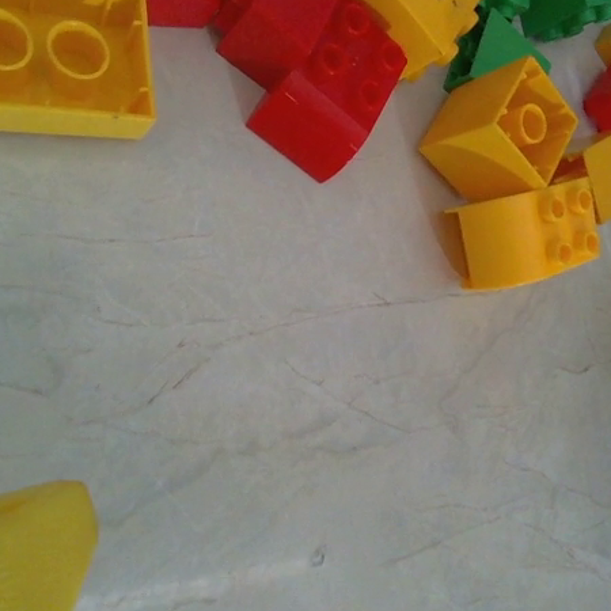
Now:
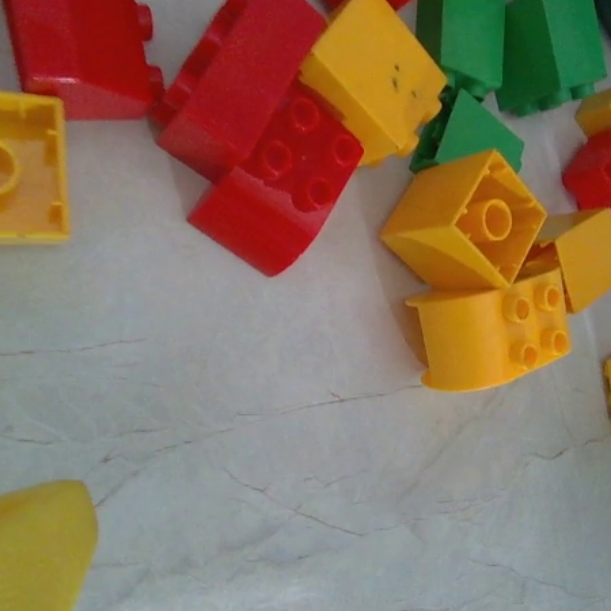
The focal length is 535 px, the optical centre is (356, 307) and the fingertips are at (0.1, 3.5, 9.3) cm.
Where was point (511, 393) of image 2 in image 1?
[540, 307]
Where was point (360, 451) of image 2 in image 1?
[405, 352]
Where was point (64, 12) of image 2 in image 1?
out of view
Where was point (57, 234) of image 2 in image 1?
[144, 117]
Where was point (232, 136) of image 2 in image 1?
[296, 31]
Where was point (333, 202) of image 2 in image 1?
[381, 107]
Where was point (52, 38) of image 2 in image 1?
out of view
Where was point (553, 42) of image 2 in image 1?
out of view
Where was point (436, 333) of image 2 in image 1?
[476, 232]
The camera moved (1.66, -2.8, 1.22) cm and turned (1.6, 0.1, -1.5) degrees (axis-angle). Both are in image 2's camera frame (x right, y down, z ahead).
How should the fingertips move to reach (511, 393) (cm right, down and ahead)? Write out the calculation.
Same point in image 1: (540, 307)
Lens distortion: small
Corrected for the turn = (540, 307) rotated by (-1.6, -0.1, 1.5) degrees = (539, 327)
Shift in y = 327 - 393 = -66 px
Pixels from centre = 327 - 307 = 20 px
Depth = (focal length × move down - pixels from centre × move ahead) / shift = (535 × (-2.8) - 20 × 1.22) / (-66) = (-1498 - 24.4) / (-66) = -1522.4 / (-66) = 23.1 cm
Right of the camera = (x - centre x) × depth / focal length = (511 - 356) × 23.1 / 535 = 6.7 cm
Down from the camera = (y - centre y) × depth / focal length = (393 - 307) × 23.1 / 535 = 3.7 cm
Offset = (right, down, depth) - fingertips = (6.7, 3.7, 23.1) - (0.1, 3.5, 9.3) = (6.6, 0.2, 13.8) cm
Between the fingers? no
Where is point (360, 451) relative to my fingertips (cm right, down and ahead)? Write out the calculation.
Same point in image 1: (405, 352)
Lens distortion: small
Corrected for the turn = (405, 352) rotated by (-1.6, -0.1, 1.5) degrees = (403, 368)
Shift in y = 368 - 451 = -83 px
Pixels from centre = 368 - 307 = 61 px
Depth = (focal length × move down - pixels from centre × move ahead) / shift = (535 × (-2.8) - 61 × 1.22) / (-83) = (-1498 - 74.42) / (-83) = -1572.42 / (-83) = 18.9 cm
Right of the camera = (x - centre x) × depth / focal length = (360 - 356) × 18.9 / 535 = 0.1 cm
Down from the camera = (y - centre y) × depth / focal length = (451 - 307) × 18.9 / 535 = 5.1 cm
Offset = (right, down, depth) - fingertips = (0.1, 5.1, 18.9) - (0.1, 3.5, 9.3) = (0.0, 1.6, 9.6) cm
Between the fingers? no
